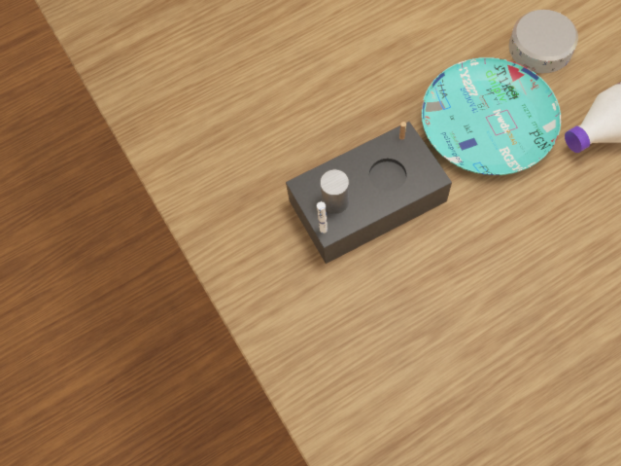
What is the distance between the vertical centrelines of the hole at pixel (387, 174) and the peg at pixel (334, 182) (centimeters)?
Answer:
approximately 7 centimeters
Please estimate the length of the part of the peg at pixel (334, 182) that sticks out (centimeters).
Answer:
approximately 5 centimeters
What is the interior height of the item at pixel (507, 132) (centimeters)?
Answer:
approximately 2 centimeters
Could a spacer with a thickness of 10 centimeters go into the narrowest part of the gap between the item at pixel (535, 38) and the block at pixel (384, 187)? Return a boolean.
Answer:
true
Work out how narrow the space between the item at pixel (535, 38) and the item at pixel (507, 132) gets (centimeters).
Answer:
approximately 1 centimeter
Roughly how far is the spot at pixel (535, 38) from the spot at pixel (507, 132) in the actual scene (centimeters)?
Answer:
approximately 13 centimeters
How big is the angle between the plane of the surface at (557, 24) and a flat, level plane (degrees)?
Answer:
approximately 0 degrees
